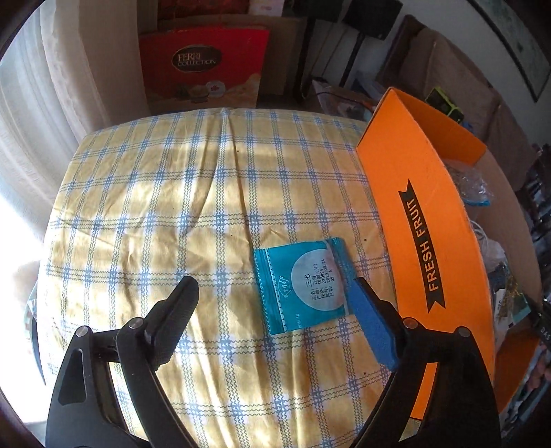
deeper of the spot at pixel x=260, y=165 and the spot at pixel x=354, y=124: spot at pixel x=354, y=124
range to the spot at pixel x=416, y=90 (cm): 62.6
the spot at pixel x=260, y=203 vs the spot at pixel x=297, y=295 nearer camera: spot at pixel x=297, y=295
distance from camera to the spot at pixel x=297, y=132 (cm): 22.9
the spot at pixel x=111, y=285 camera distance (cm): 12.0
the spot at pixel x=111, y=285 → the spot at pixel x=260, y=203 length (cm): 13.9
